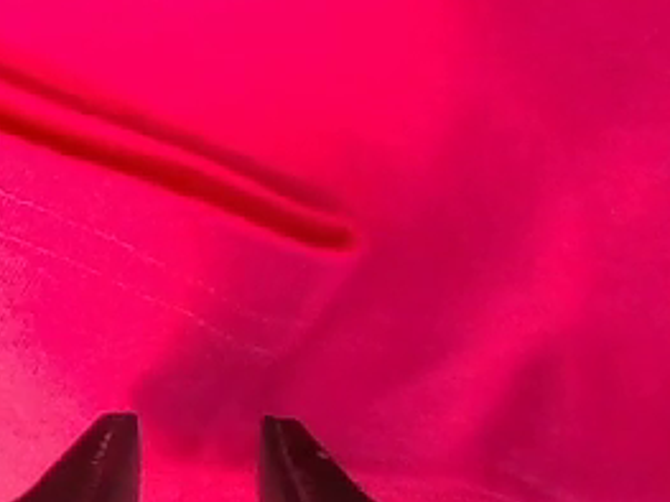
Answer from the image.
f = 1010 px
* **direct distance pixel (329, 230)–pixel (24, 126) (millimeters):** 41
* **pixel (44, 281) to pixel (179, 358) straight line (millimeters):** 23
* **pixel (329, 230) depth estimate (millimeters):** 132
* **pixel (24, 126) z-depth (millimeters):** 119
